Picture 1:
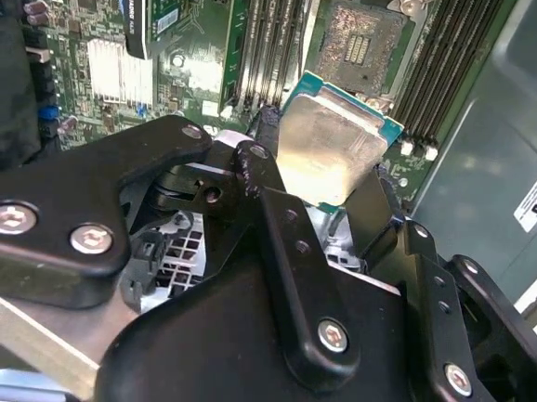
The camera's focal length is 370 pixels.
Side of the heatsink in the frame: left.
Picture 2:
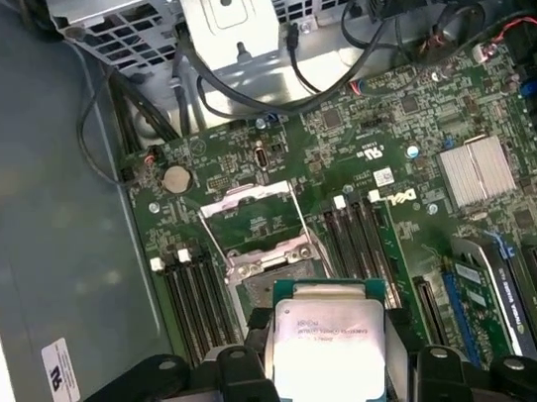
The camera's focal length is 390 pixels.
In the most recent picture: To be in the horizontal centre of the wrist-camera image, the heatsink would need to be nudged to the left.
